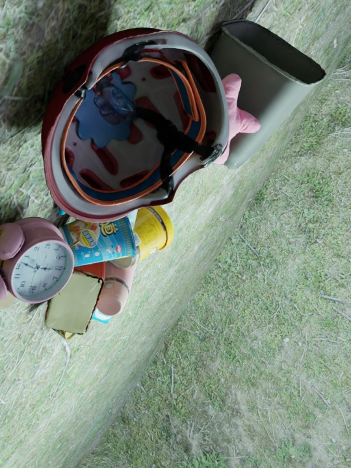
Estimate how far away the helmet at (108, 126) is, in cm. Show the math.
Opposite edges: (125, 29), (124, 215)
Real span ≈ 22.8 cm
Apparent span = √((125 − 124)² + (215 − 29)²) = 186 px
Focal length ≈ 600 px
Distance = focal length × real span ÷ apparent span = 600 × 22.8 ÷ 186 = 73.5 cm
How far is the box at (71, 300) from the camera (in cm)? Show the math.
Opposite edges: (91, 264), (66, 339)
Real span ≈ 14.5 cm
Apparent span = √((91 − 66)² + (339 − 264)²) = 79 px
Distance = focal length × real span ÷ apparent span = 600 × 14.5 ÷ 79 = 110.1 cm
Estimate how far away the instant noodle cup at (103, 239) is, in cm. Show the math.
Opposite edges: (64, 238), (132, 226)
Real span ≈ 11.4 cm
Apparent span = √((132 − 64)² + (238 − 226)²) = 69 px
Distance = focal length × real span ÷ apparent span = 600 × 11.4 ÷ 69 = 99.1 cm
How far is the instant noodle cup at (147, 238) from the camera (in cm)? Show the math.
Opposite edges: (159, 205), (126, 268)
Real span ≈ 14.4 cm
Apparent span = √((159 − 126)² + (268 − 205)²) = 71 px
Distance = focal length × real span ÷ apparent span = 600 × 14.4 ÷ 71 = 121.7 cm
